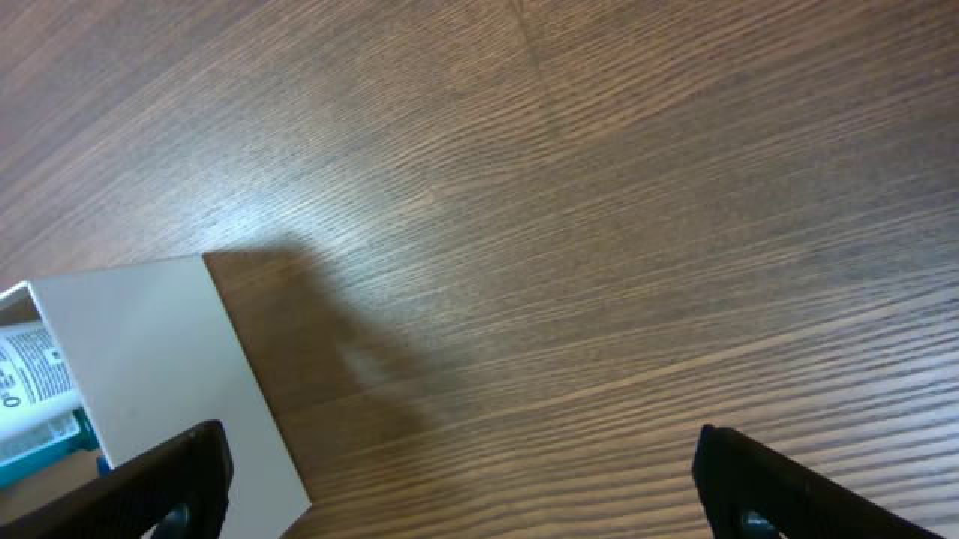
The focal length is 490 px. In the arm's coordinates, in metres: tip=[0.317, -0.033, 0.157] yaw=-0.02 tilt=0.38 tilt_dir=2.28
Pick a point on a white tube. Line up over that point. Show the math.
White tube: at (38, 390)
Spot straight below the gripper: (559, 290)
Error right in the picture ≈ -0.248 m
Error up in the picture ≈ -0.049 m
Picture right, in the arm's axes = (cos(yaw), sin(yaw)) = (cos(-0.02), sin(-0.02)) = (1.000, -0.020)
Picture up, in the arm's axes = (-sin(yaw), cos(yaw)) = (0.020, 1.000)
Move = error right * picture right + error up * picture up = -0.248 * (1.000, -0.020) + (-0.049) * (0.020, 1.000) = (-0.249, -0.044) m
Goal = tip + move = (0.317, -0.033) + (-0.249, -0.044) = (0.068, -0.077) m
Distance to move = sqrt((-0.249)^2 + (-0.044)^2) = 0.253 m
Lined up to begin with (within 0.02 m)? 0.253 >= 0.02, so no
